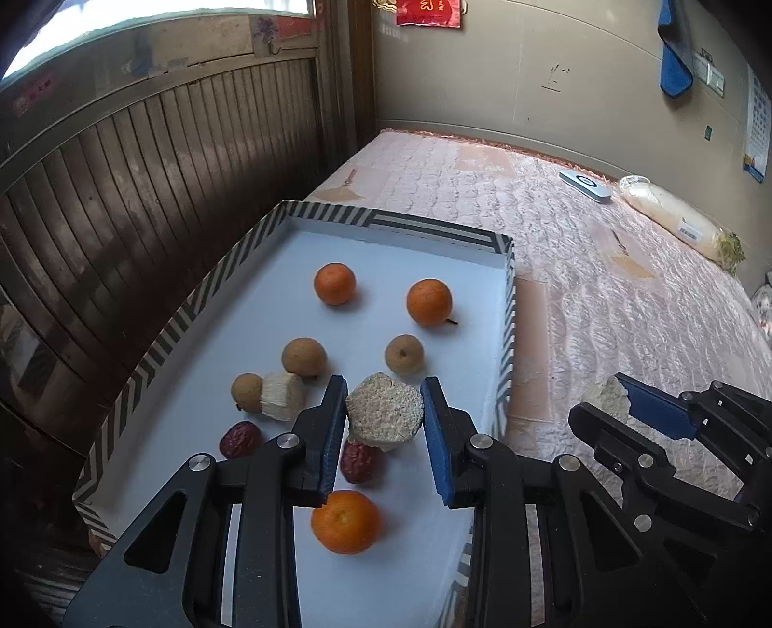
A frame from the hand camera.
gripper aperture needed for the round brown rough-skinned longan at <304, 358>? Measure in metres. 0.028 metres.
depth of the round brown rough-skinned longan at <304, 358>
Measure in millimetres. 171 millimetres.
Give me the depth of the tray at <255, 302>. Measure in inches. 9.1 inches.
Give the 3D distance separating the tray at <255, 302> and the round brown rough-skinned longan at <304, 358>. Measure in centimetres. 9.1 centimetres.
